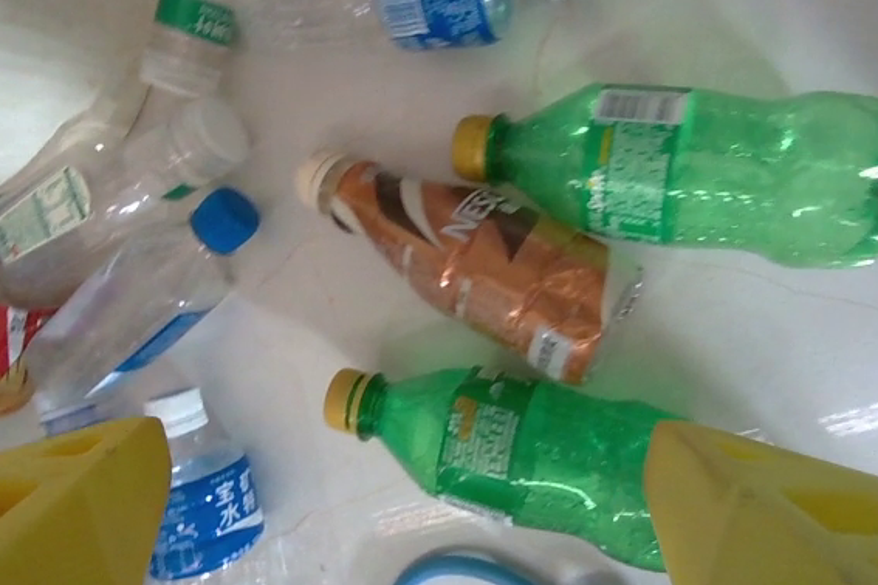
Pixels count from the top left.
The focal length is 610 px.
Prompt: A lid slides in horizontally and hides the blue cap at pixel (225, 217) only after hiding the green bottle at pixel (785, 178). From which side of the image does it enter: left or right?
Response: Right.

Prompt: Pulled directly away from the camera, would the green bottle at pixel (785, 178) lead the way ahead of the blue cap at pixel (225, 217)?
Response: No.

Prompt: If the camera photo were rotated 360 degrees, which side of the blue cap at pixel (225, 217) would the green bottle at pixel (785, 178) appear on: left or right?
Response: Right.

Prompt: A gripper starting at the camera moves straight at a fixed speed. Which of the blue cap at pixel (225, 217) or the green bottle at pixel (785, 178) takes less time to reach?
Response: The green bottle.

